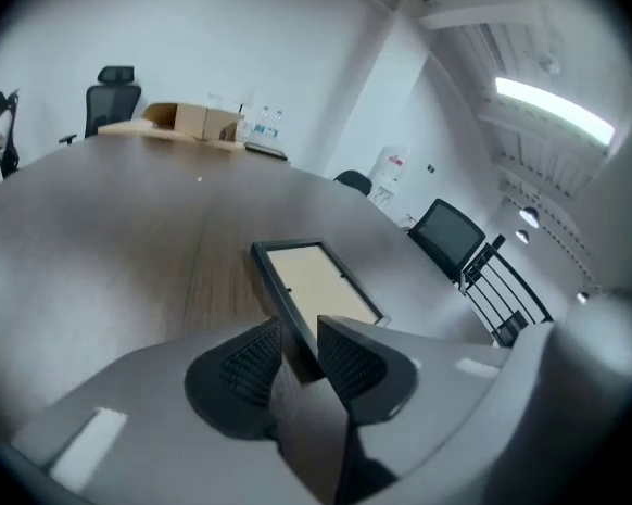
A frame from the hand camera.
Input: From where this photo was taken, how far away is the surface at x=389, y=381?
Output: 2.3in.
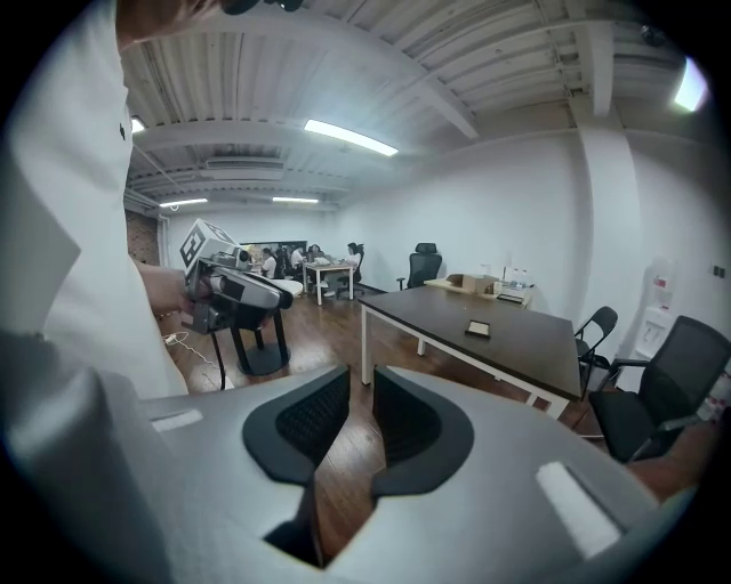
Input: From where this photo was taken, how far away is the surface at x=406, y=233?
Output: 104.8in.
